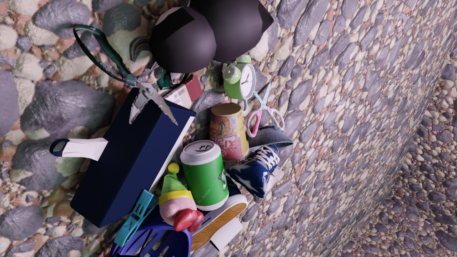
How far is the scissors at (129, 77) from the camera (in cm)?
51.0
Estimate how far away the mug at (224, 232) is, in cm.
99.2
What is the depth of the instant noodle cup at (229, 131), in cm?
75.6
